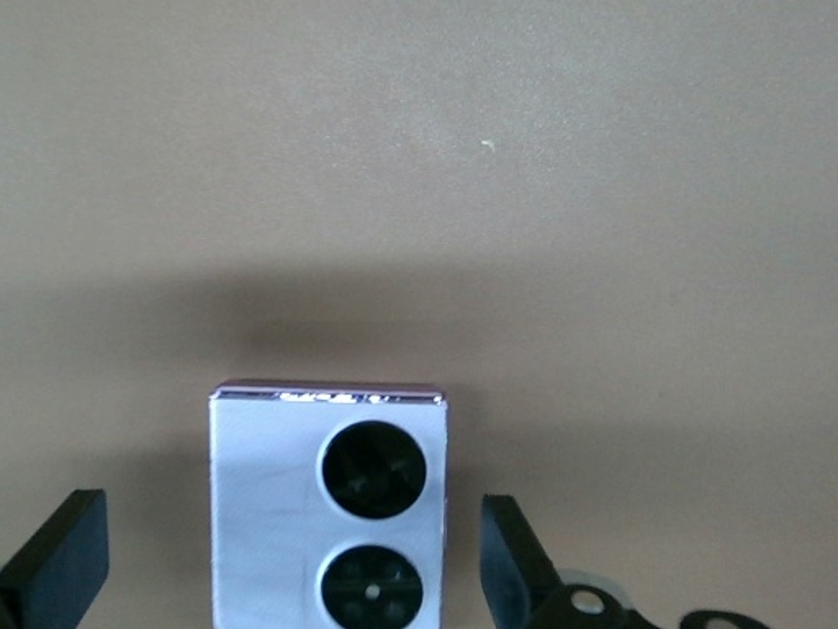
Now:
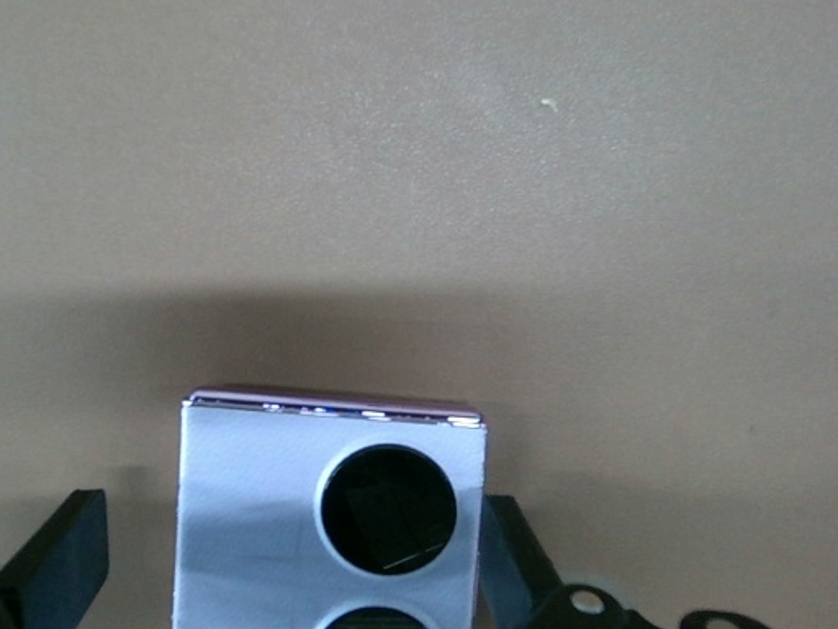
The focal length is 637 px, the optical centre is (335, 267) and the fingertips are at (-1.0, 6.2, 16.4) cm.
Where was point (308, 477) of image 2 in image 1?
[310, 448]
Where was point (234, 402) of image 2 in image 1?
[251, 393]
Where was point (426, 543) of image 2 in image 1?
[404, 492]
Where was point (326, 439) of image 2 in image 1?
[323, 419]
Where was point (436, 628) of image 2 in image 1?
[415, 559]
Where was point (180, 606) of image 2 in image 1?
[217, 551]
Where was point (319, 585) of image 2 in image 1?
[324, 530]
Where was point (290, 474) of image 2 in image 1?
[296, 447]
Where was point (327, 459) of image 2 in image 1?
[324, 434]
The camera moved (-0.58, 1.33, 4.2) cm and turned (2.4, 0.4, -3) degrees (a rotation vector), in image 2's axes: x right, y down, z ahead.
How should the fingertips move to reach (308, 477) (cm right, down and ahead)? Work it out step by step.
In image 1: (310, 448)
Lens distortion: small
Without the rotation = (310, 448) rotated by (-2.4, -0.4, 3) degrees = (295, 476)
Parallax in x = 295 - 308 = -13 px
Pixels from centre = 295 - 335 = -40 px
Depth = (focal length * move right - pixels from centre * move ahead) / parallax = (637 * (-0.58) - (-40) * 4.2) / (-13) = (-369.46 - (-168)) / (-13) = -201.46 / (-13) = 15.5 cm
Right of the camera = (x - centre x) * depth / focal length = (308 - 335) * 15.5 / 637 = -0.7 cm
Down from the camera = (y - centre y) * depth / focal length = (477 - 267) * 15.5 / 637 = 5.1 cm
From the fingertips = (right, down, depth) - fingertips = (-0.7, 5.1, 15.5) - (-1.0, 6.2, 16.4) = (0.3, -1.1, -0.9) cm
Between the fingers? maybe
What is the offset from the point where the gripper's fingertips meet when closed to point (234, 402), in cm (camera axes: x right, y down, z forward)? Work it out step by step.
In image 1: (251, 393)
Lens distortion: small
Without the rotation = (251, 393) rotated by (-2.4, -0.4, 3) degrees = (238, 416)
Parallax in y = 416 - 402 = 14 px
Pixels from centre = 416 - 267 = 149 px
Depth = (focal length * move down - pixels from centre * move ahead) / parallax = (637 * 1.33 - 149 * 4.2) / 14 = (847.21 - 625.8) / 14 = 221.41 / 14 = 15.8 cm
Right of the camera = (x - centre x) * depth / focal length = (234 - 335) * 15.8 / 637 = -2.5 cm
Down from the camera = (y - centre y) * depth / focal length = (402 - 267) * 15.8 / 637 = 3.3 cm
From the fingertips = (right, down, depth) - fingertips = (-2.5, 3.3, 15.8) - (-1.0, 6.2, 16.4) = (-1.5, -2.9, -0.6) cm
Between the fingers? no
